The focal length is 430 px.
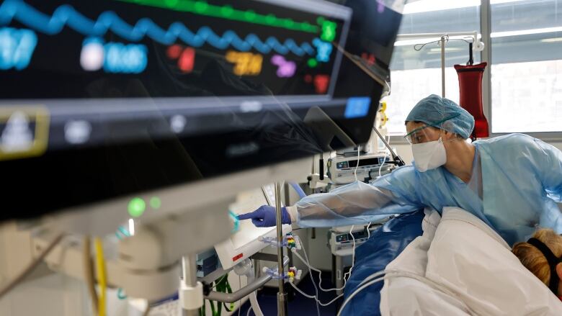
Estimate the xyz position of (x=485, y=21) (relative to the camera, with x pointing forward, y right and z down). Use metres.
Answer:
(3.56, 1.71, -1.14)

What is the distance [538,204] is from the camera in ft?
5.96

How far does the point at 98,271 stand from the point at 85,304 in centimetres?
50

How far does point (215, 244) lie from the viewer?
471mm

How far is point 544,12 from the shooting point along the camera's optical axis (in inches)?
136

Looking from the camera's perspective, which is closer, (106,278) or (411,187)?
(106,278)

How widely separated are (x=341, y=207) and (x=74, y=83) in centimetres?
178

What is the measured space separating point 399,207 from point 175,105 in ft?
6.21

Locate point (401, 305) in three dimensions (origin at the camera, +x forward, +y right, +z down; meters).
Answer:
(1.24, 0.35, 0.43)

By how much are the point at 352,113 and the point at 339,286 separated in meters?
2.37

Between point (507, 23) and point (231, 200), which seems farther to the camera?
point (507, 23)

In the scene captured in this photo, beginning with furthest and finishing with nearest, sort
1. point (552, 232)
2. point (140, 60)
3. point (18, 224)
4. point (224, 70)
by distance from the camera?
1. point (552, 232)
2. point (224, 70)
3. point (140, 60)
4. point (18, 224)

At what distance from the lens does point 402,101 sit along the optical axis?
3893mm

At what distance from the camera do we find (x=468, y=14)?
365 centimetres

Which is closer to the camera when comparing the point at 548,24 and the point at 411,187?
the point at 411,187

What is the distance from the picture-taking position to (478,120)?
254cm

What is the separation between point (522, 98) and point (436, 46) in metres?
0.83

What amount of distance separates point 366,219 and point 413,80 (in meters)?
2.15

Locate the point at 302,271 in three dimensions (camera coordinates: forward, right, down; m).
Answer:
(3.37, 0.17, 0.90)

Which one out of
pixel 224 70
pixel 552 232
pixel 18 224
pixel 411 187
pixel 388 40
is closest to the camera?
pixel 18 224

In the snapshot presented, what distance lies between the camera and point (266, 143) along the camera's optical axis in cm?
48

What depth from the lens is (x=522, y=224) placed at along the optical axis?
5.94 ft

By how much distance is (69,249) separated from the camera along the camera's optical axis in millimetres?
552
